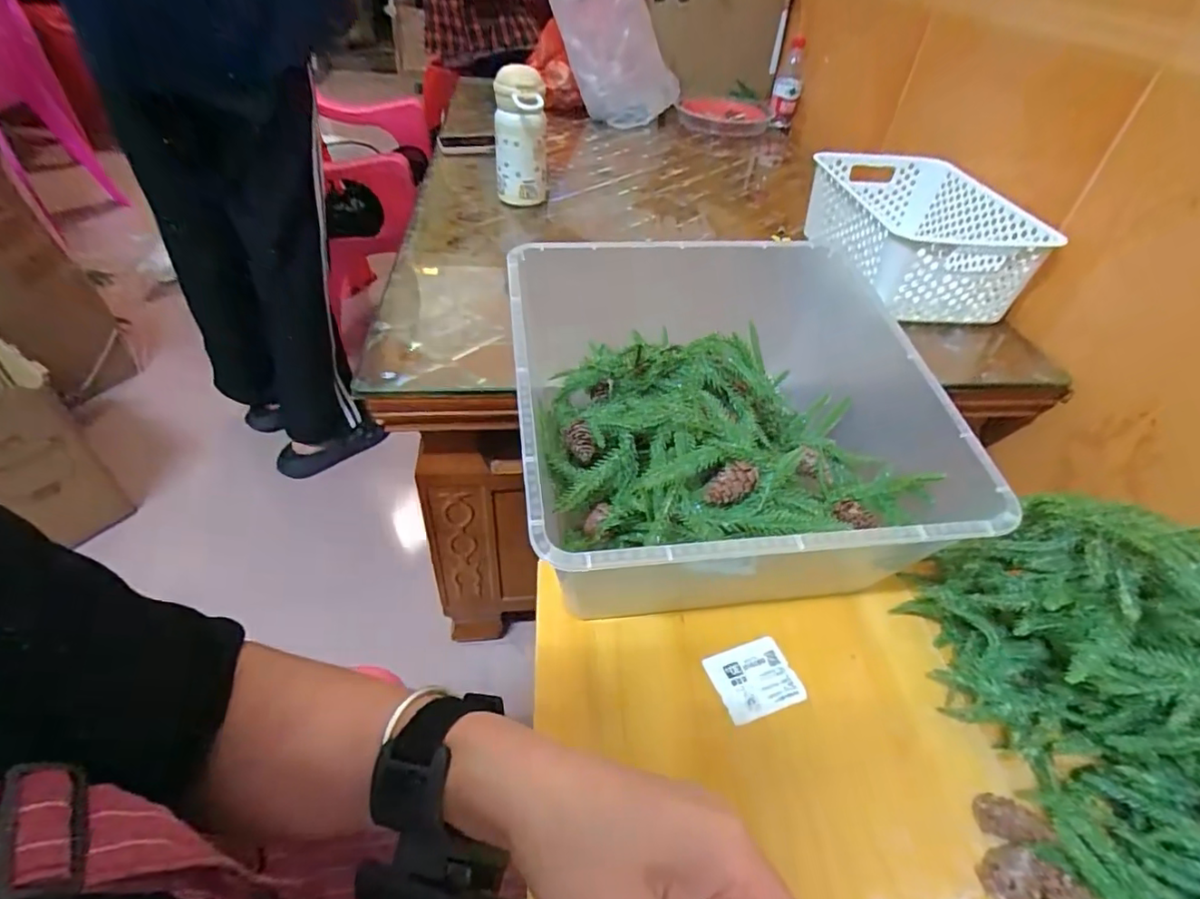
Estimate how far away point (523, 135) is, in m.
0.845
